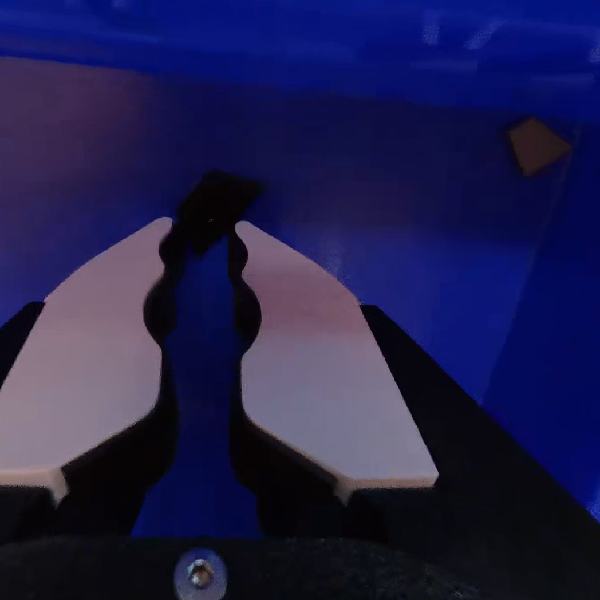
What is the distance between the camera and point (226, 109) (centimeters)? 12.8 cm
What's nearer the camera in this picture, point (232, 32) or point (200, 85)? point (232, 32)
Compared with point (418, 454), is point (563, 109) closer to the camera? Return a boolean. false
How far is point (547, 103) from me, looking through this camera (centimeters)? 11.8 cm
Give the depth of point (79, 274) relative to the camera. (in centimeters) 9.3 cm
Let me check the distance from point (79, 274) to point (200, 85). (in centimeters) 6.6 cm
